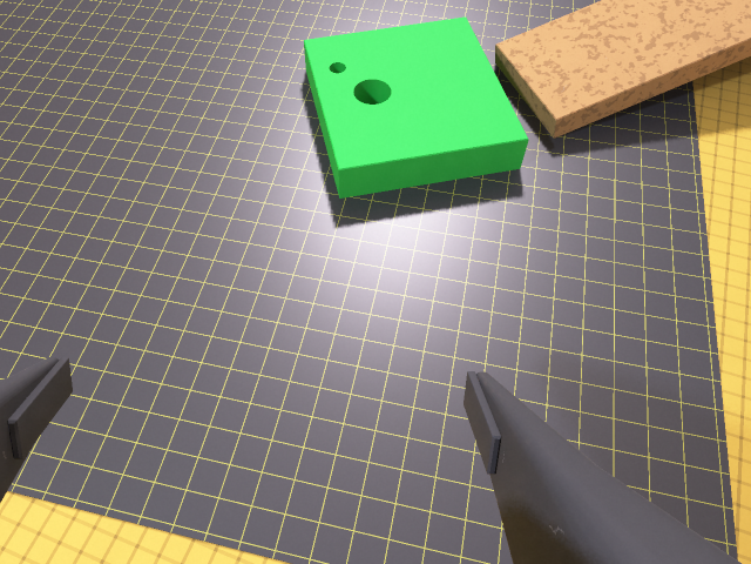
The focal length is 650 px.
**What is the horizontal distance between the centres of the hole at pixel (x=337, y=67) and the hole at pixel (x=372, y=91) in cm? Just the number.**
2.6

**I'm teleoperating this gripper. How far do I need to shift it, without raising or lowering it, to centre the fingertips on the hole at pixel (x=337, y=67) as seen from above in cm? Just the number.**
23.0

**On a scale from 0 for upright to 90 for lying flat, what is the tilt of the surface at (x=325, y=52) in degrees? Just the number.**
90

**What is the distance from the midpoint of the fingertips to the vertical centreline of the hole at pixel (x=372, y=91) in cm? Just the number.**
21.3

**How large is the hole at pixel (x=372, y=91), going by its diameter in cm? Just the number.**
1.9

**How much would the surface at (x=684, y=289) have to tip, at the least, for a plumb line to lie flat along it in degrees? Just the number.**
90

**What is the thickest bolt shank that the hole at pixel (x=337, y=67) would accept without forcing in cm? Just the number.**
0.9

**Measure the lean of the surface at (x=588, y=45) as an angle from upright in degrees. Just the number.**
80

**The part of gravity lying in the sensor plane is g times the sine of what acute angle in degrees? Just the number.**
34

